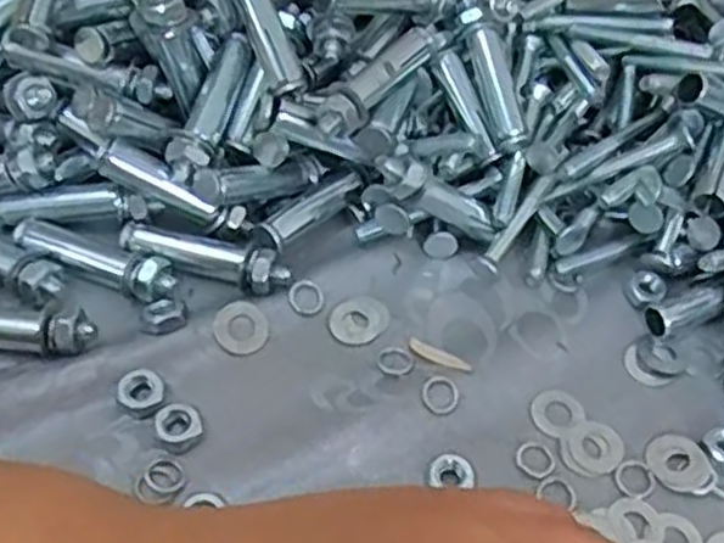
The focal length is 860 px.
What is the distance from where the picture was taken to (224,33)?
0.29 m

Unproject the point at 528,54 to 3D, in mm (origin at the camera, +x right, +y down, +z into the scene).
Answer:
(63, -82, 321)

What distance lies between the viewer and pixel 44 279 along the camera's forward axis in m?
0.27

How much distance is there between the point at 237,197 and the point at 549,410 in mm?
121

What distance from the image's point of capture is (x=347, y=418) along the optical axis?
0.829ft

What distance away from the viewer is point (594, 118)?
0.32m

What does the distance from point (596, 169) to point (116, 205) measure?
16.3 centimetres

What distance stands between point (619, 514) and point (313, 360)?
0.10 meters

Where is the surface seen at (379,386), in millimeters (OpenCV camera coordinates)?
(5, 35, 261)

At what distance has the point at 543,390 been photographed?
264 mm

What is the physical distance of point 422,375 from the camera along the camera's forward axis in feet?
0.86

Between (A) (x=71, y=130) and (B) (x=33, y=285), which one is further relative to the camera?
(A) (x=71, y=130)

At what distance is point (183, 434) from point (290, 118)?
10.7 centimetres

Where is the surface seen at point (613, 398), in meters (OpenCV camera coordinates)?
(0.079, 0.040, 0.265)

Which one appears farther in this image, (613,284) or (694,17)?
(694,17)

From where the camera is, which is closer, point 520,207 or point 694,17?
point 520,207

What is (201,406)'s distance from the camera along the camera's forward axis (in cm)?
25.2

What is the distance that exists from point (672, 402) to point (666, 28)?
0.14m

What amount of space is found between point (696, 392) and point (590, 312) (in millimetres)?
42

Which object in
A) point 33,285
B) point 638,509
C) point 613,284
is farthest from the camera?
point 613,284

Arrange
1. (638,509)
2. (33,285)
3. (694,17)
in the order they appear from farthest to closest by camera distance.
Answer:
1. (694,17)
2. (33,285)
3. (638,509)

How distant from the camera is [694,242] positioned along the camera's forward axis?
11.66 inches

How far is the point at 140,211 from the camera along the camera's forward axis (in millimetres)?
286
